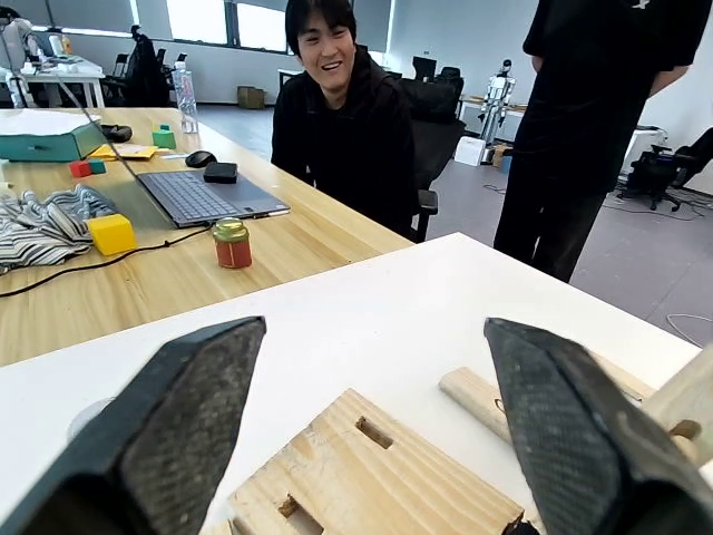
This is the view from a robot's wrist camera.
Operator: Would tapping the laptop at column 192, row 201 from the left move it closer to the middle of the image?
Robot: yes
Operator: Looking through the back of a transparency of this image, is the red jar on the left or right of the yellow block at column 113, row 233?
Robot: left
Operator: Going sideways from the right border of the picture to the yellow block at column 113, row 233, would the path cross the red jar's horizontal position?
Robot: yes
